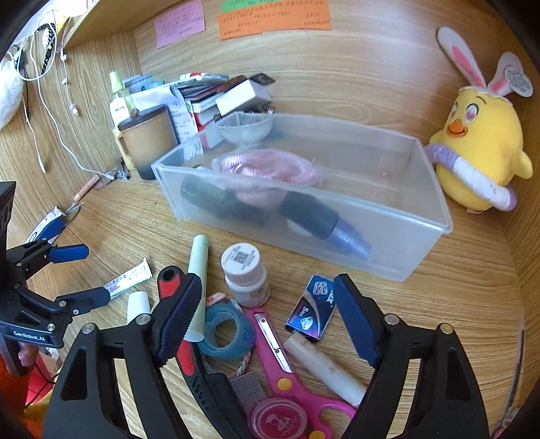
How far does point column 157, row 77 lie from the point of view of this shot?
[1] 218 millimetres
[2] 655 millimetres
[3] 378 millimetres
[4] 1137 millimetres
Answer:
3
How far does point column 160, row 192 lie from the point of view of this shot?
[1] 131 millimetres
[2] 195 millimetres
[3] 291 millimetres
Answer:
3
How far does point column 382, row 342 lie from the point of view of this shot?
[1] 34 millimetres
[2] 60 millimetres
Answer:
2
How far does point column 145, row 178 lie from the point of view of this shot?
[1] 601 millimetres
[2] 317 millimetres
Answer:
2
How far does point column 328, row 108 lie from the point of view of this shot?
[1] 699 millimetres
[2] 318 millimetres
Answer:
2
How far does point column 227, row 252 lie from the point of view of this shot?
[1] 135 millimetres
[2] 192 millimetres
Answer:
1
